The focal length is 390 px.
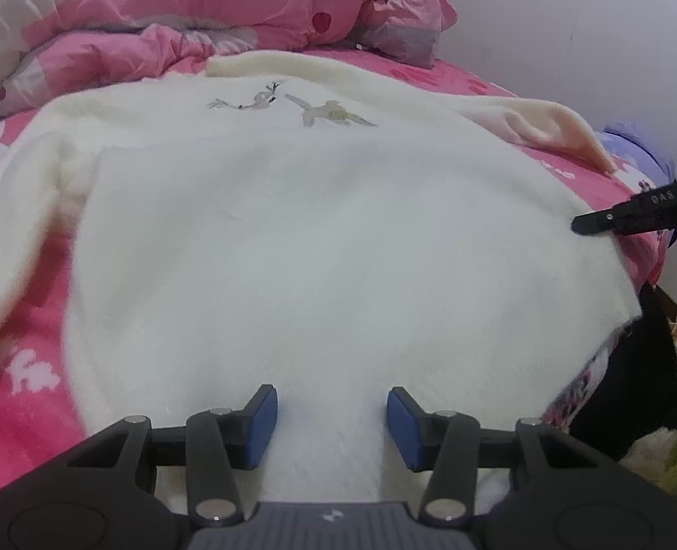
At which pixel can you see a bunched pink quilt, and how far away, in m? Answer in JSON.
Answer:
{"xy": [120, 10], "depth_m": 0.418}

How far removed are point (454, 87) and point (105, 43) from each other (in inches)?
23.34

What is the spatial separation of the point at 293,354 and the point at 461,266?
4.60 inches

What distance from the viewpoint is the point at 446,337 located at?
0.601ft

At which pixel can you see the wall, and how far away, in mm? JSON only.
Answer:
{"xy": [616, 26], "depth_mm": 939}

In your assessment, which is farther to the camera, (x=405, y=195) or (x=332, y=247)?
(x=405, y=195)

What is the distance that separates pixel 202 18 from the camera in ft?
1.767

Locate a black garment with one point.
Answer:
(642, 391)

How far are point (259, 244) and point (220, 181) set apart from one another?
0.197ft

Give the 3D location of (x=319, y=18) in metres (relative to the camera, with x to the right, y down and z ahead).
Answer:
(-0.036, -0.504, 0.650)

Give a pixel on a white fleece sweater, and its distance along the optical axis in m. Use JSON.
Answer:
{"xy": [329, 240], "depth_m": 0.235}

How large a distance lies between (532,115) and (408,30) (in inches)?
14.21

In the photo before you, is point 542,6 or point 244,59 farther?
point 542,6

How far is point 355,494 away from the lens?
4.88 inches

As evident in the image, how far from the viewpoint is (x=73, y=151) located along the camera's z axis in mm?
268

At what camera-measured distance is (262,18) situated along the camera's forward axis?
585 mm

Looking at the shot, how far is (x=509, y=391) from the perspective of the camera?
169 mm

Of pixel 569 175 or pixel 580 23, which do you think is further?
pixel 580 23

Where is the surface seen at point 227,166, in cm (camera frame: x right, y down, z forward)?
(-7.5, -7.5, 25.6)

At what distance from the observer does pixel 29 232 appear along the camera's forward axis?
0.181 meters

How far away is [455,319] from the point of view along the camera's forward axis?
192 millimetres
